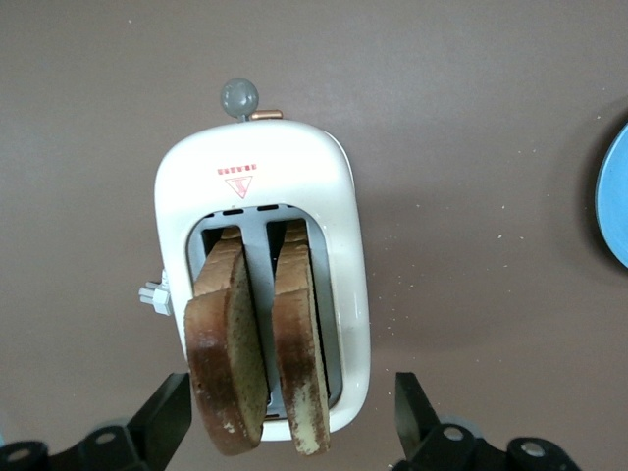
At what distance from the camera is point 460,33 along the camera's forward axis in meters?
0.349

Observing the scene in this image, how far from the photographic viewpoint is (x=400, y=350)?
0.424 meters

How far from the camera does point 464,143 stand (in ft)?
1.217

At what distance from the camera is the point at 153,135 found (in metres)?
0.381

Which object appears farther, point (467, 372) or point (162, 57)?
point (467, 372)

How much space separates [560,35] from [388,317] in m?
0.317

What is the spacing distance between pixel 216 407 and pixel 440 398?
0.335 metres

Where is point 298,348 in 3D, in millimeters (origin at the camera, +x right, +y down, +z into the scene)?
(-8, 50, 175)

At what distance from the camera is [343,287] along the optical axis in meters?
0.239

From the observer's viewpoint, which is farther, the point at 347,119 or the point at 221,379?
the point at 347,119

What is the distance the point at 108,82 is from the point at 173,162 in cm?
21.6

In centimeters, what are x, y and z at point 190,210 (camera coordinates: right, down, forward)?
(-7.7, -1.8, 23.0)

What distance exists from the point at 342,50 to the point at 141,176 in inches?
9.31

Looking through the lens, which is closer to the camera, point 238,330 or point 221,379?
point 221,379

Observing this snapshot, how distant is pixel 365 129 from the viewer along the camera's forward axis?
372mm

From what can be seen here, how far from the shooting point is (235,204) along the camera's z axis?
22.9 cm

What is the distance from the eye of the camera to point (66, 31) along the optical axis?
1.188ft

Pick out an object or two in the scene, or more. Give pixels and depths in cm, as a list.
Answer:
- toaster (265,265): 24.3 cm
